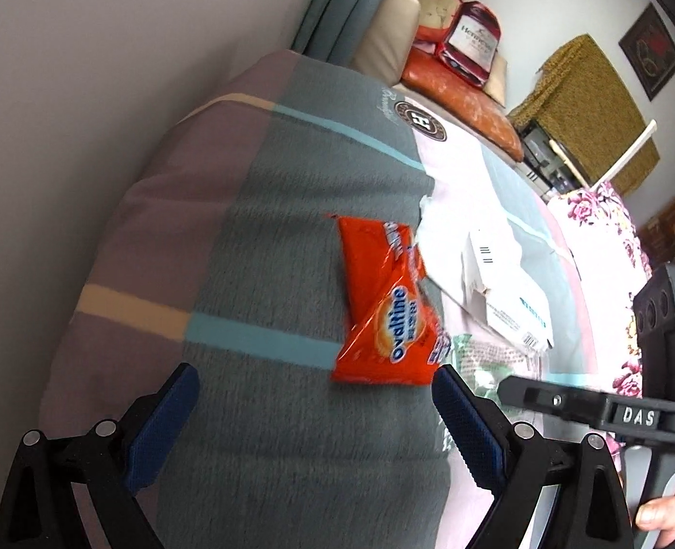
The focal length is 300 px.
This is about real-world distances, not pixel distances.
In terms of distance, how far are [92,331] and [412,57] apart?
50.46 inches

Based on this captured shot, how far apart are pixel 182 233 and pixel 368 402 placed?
136 millimetres

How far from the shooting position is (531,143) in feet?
4.871

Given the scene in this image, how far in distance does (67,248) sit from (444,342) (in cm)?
23.0

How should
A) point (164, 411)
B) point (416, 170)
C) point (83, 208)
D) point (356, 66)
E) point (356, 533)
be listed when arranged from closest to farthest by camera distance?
point (164, 411)
point (356, 533)
point (83, 208)
point (416, 170)
point (356, 66)

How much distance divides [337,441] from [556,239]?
1.625 ft

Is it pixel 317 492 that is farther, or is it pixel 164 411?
pixel 317 492

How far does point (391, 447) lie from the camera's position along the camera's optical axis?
5.49 inches

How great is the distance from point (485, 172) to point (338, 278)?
0.320m

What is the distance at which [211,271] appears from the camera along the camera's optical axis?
0.143 m

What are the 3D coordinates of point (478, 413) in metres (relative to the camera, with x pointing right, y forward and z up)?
(0.044, 0.077, -0.042)

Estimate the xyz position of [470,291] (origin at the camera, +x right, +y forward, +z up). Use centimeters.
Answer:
(10.1, 21.1, -1.2)

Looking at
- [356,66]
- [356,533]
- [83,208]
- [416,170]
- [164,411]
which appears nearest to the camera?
[164,411]

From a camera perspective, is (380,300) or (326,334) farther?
(326,334)

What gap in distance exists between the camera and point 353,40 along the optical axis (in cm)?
73.8

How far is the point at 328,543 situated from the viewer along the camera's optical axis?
101 millimetres

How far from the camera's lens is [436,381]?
0.108 metres

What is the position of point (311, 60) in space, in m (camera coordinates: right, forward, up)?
(-0.029, 0.325, 0.290)

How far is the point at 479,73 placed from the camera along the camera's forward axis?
1.013 metres

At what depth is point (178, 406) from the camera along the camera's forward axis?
85mm

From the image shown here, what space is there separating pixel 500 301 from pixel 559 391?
8.6 cm

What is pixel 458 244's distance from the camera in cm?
24.5
